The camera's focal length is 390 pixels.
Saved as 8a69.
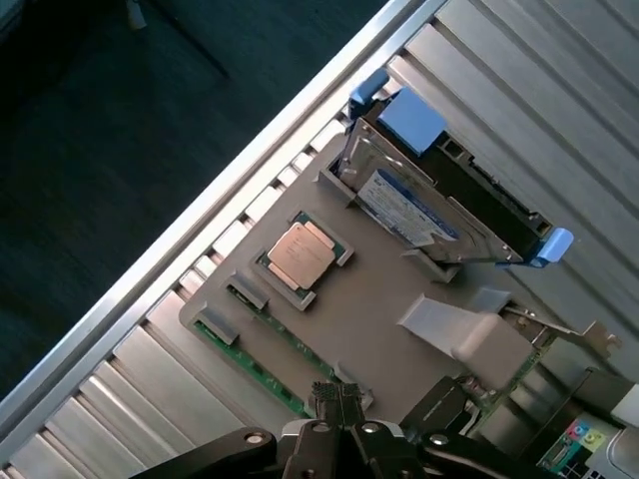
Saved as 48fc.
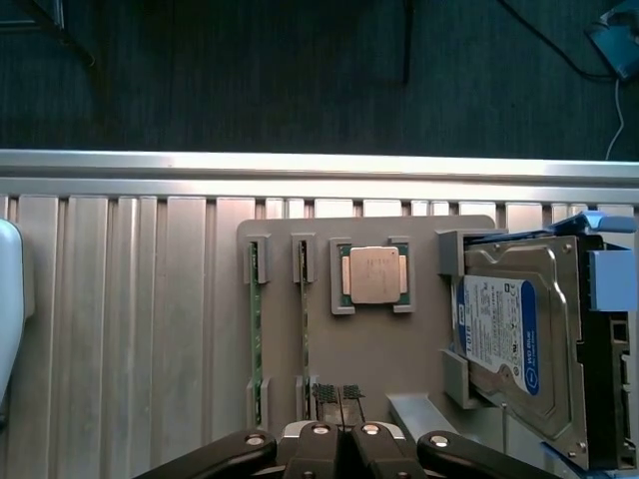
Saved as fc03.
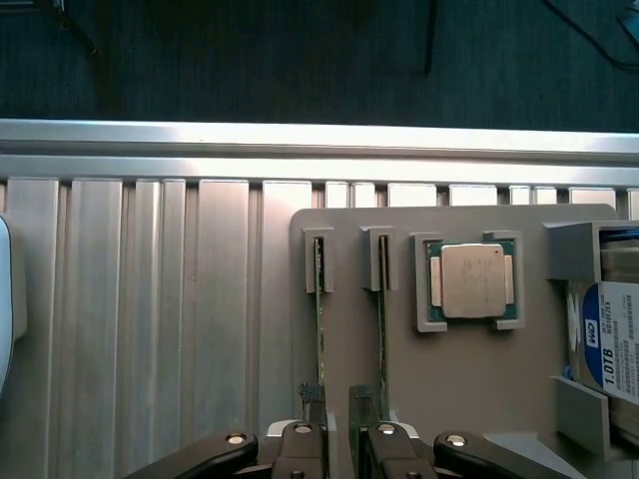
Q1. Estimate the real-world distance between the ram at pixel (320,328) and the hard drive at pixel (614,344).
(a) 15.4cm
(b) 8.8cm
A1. (a) 15.4cm

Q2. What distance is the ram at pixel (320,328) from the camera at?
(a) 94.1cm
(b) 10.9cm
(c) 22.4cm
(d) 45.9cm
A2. (c) 22.4cm

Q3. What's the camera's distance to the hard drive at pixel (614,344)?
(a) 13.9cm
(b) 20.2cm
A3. (b) 20.2cm

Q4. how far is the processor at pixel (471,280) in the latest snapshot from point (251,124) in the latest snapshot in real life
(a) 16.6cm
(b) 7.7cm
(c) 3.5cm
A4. (a) 16.6cm

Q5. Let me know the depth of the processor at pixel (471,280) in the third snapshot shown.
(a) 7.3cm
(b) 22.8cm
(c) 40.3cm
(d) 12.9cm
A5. (b) 22.8cm

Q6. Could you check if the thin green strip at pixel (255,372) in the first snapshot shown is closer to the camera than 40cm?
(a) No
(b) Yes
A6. (b) Yes

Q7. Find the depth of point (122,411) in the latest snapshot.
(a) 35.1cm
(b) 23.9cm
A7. (b) 23.9cm

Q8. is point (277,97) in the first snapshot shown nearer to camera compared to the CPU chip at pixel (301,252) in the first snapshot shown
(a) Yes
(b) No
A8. (b) No

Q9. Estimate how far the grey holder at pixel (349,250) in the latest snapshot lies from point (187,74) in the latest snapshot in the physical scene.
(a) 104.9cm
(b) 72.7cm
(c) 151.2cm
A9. (a) 104.9cm

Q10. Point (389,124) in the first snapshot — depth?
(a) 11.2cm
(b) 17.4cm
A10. (b) 17.4cm

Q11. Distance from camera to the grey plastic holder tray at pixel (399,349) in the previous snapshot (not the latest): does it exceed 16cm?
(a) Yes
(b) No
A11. (a) Yes

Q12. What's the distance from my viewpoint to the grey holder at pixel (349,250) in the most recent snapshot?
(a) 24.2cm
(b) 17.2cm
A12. (a) 24.2cm

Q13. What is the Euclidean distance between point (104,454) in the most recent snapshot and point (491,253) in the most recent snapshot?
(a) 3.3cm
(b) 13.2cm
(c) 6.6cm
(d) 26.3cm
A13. (d) 26.3cm

